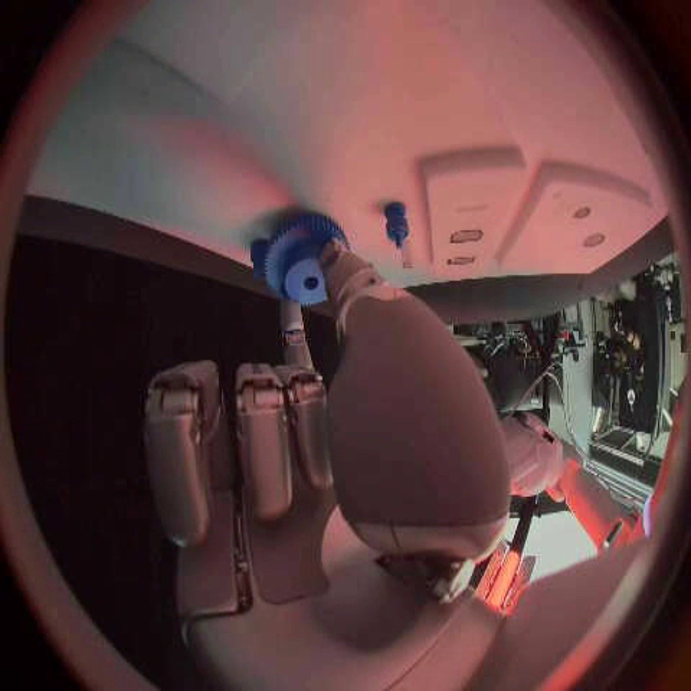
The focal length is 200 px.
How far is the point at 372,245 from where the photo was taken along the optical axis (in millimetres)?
150

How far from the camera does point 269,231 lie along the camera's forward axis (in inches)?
4.96

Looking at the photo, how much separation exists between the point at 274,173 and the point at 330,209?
40 millimetres

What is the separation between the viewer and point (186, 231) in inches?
4.22

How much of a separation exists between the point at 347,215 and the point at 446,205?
6.1cm

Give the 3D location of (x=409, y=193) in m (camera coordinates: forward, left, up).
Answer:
(0.093, -0.039, 0.068)

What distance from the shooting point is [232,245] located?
0.14 meters

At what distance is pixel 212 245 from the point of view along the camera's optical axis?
0.13m

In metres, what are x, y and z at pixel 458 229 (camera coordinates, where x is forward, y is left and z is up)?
(0.106, -0.078, 0.062)

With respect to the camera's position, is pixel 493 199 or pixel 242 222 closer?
pixel 493 199

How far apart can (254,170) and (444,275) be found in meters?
0.19

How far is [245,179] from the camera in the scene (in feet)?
0.26

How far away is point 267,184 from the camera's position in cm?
8.6

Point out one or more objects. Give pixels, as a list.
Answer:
- gear [300, 259]

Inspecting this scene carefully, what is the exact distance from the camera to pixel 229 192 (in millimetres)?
85

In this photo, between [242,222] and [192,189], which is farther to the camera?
[242,222]

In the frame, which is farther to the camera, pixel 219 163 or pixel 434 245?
pixel 434 245

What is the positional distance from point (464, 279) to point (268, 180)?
229mm
